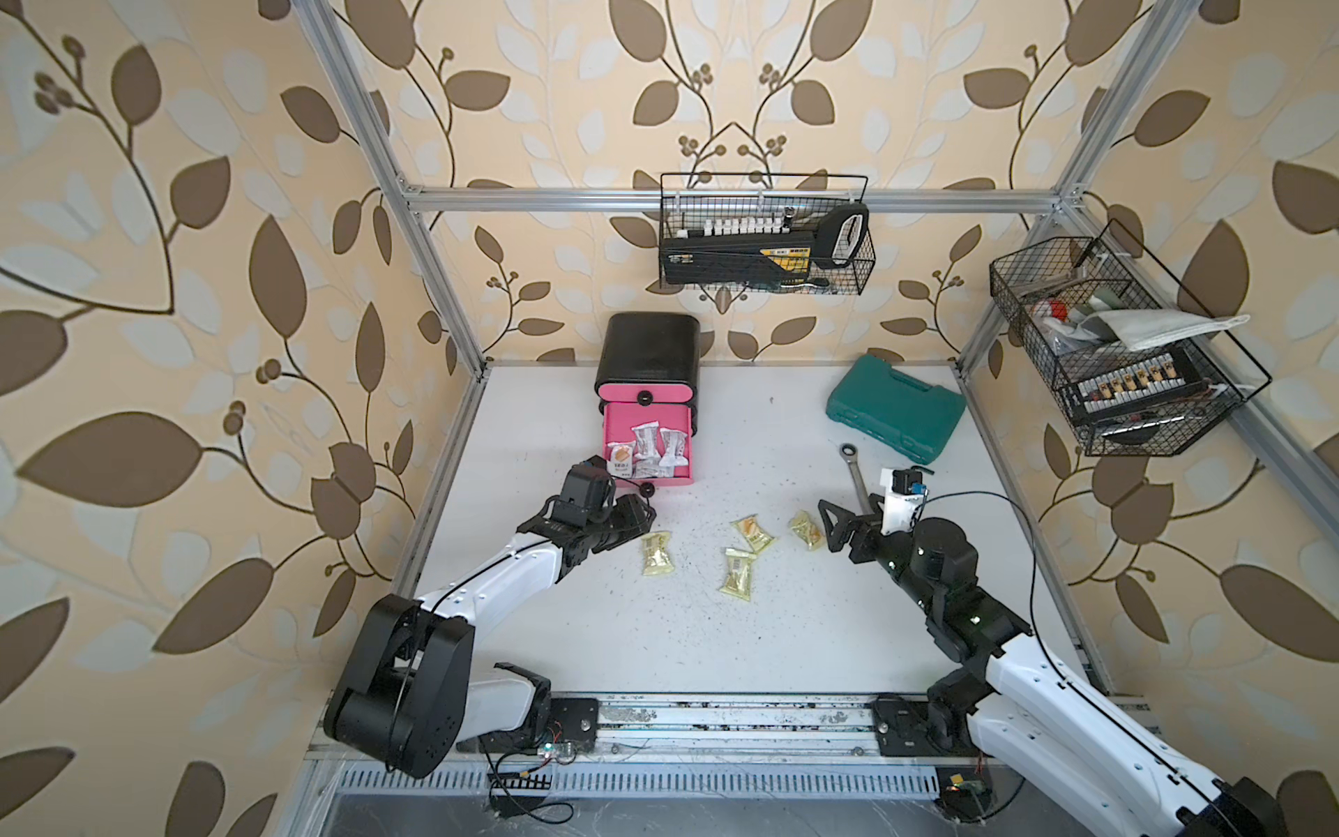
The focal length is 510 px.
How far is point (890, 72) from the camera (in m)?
0.789
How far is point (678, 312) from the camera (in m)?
1.150
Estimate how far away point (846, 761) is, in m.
0.730
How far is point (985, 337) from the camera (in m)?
1.177
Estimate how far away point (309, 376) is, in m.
0.737
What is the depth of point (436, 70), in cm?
79.9
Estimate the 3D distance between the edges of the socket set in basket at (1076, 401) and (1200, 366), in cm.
13.2
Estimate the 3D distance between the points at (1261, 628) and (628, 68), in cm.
112.8
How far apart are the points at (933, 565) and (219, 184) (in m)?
0.958
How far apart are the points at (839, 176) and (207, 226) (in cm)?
90.5
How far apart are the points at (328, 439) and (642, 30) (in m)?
0.769
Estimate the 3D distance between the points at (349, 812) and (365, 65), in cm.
108.4
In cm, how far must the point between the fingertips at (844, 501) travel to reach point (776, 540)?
18.0
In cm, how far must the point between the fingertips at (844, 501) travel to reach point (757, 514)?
21.1
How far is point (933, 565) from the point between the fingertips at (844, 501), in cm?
21.2
